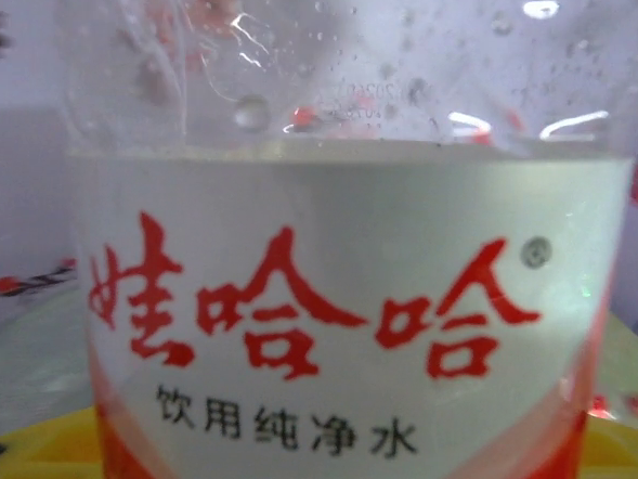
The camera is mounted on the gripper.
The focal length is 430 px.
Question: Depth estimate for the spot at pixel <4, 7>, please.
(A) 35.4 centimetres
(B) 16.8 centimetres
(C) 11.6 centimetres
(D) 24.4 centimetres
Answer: (A)

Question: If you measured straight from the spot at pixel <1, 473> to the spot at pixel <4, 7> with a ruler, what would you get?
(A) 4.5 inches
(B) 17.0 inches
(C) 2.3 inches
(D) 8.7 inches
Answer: (B)

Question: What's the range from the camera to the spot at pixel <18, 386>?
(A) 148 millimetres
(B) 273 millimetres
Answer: (B)

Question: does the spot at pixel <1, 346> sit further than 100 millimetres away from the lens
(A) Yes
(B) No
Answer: (A)

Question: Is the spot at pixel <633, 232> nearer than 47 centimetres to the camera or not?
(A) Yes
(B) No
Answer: (B)

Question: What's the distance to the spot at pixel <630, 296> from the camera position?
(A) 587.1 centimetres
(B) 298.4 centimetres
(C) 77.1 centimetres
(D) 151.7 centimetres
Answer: (C)

